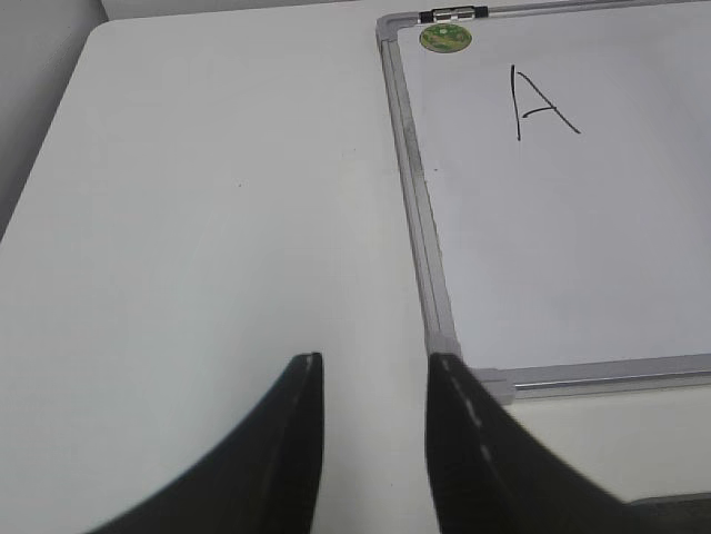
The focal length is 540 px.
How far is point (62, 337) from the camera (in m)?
0.39
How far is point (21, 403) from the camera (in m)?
0.36
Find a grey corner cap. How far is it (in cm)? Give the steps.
Position in the image: (391, 22)
Edges: (377, 29), (416, 24)
Span in pixels = √((416 − 377)² + (29 − 24)²) = 39 px
Actual span ≈ 4.3 cm
Depth = focal length × actual span ÷ span in pixels = 540 × 4.3 ÷ 39 = 59.5 cm
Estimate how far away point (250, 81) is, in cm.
55.9
